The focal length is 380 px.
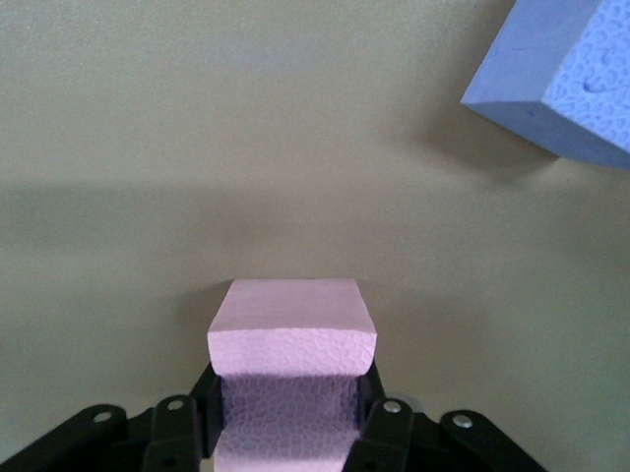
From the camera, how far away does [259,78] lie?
161 mm

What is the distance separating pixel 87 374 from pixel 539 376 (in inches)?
10.18

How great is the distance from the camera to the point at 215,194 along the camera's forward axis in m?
0.177

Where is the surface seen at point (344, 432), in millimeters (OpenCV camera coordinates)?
(9, 68, 134)

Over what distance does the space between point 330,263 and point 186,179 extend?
0.259 feet

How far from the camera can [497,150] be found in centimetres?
17.6

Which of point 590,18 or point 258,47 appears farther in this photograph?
point 258,47

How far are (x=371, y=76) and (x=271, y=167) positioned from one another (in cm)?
5.9

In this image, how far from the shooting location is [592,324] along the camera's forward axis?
0.695ft

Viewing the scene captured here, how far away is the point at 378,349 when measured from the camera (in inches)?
8.30

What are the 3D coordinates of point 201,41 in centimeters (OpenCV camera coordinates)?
(-4.8, -8.1, 15.5)

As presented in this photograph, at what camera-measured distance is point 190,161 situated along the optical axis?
0.563 ft

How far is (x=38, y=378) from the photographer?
0.682 feet

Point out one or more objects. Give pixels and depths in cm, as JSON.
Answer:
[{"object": "pale pink block", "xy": [292, 334], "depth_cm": 12.7}, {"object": "purple block", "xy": [561, 78], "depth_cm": 11.1}]

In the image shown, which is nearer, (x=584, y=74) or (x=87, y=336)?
(x=584, y=74)

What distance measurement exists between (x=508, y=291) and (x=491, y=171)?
6.7 cm

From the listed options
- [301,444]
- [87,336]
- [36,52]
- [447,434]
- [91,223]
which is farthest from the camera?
[87,336]

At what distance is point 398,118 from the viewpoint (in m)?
0.169
